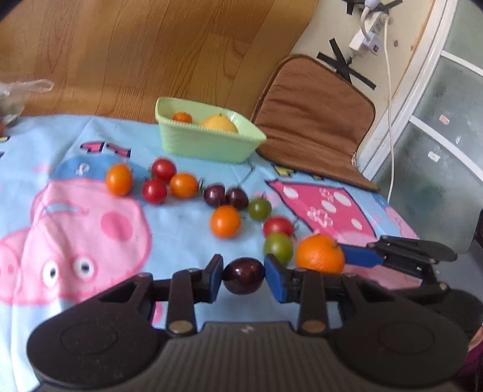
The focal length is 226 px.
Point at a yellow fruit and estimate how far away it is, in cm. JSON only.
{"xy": [219, 122], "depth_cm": 31.0}
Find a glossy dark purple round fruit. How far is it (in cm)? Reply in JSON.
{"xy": [243, 275], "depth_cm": 13.8}
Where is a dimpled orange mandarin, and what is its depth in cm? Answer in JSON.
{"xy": [320, 253], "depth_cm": 16.3}
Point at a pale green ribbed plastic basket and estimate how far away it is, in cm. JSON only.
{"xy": [205, 145], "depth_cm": 30.2}
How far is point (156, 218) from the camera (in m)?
0.20
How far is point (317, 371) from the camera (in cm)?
4.1
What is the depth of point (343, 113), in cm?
52.9
